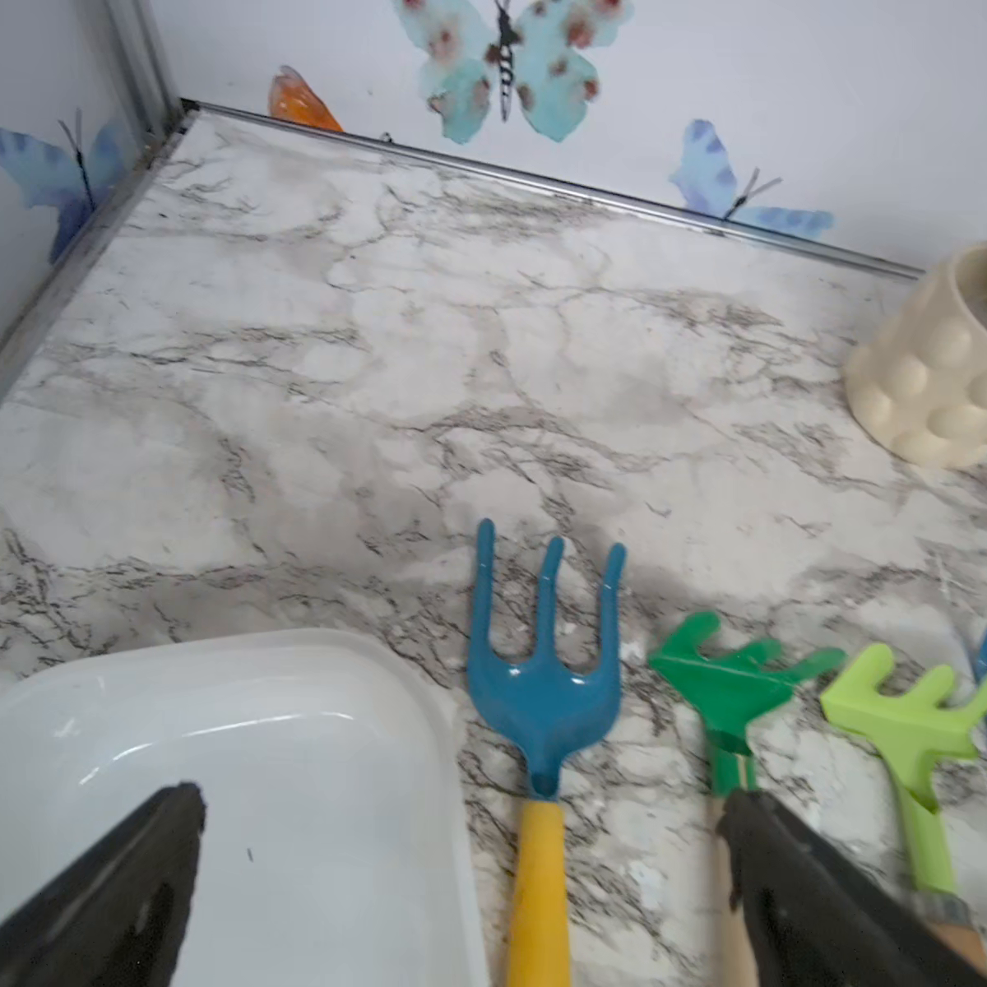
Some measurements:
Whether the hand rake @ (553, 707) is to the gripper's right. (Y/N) Y
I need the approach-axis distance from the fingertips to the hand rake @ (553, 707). 11.7 cm
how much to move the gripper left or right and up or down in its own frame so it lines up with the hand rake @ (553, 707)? 4.2 cm right and 9.8 cm down
